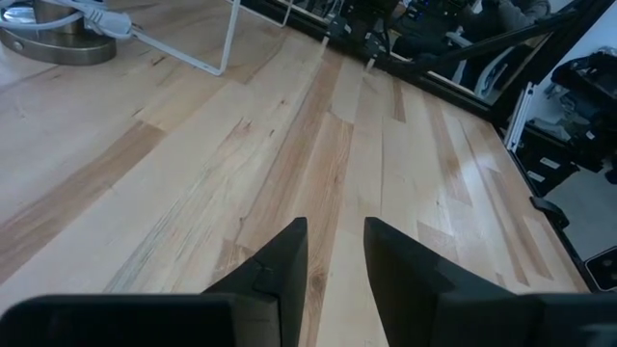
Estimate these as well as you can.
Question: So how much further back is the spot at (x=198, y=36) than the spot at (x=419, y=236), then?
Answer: About 14.5 cm

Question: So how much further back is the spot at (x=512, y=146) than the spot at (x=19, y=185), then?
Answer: About 42.6 cm

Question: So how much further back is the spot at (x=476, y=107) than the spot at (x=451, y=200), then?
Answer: About 30.8 cm

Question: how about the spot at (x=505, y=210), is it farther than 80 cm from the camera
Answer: No

